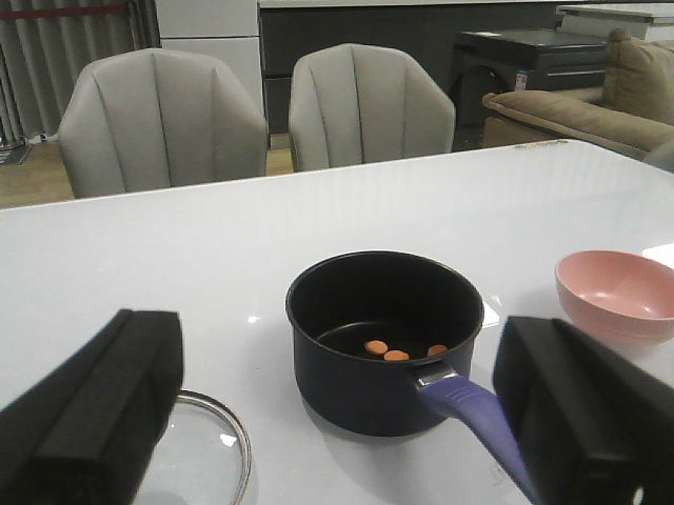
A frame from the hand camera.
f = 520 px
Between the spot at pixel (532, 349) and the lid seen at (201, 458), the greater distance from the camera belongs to the lid seen at (201, 458).
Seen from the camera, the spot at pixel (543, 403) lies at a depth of 8.4 centimeters.
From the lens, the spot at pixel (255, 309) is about 58.4 centimeters away.
